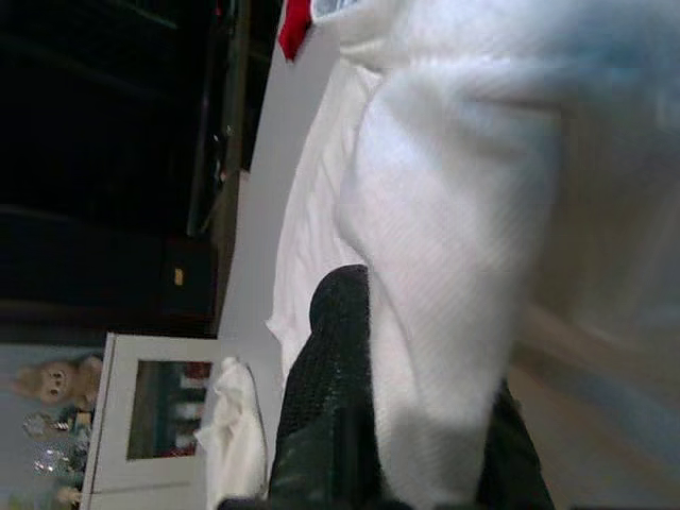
From the camera, how far is the spot at (451, 286)?
Answer:
6.7 centimetres
Quick one: depth of the spot at (406, 352)?
Answer:
6.5 centimetres
How far is the spot at (155, 452) from where the picture was taken?
Answer:
113.5 centimetres
Who's farther from the camera here, the spot at (305, 268) or the spot at (262, 386)?
Answer:
the spot at (262, 386)
Is it the spot at (487, 55) or the spot at (242, 444) that's closer to the camera?
Answer:
the spot at (487, 55)
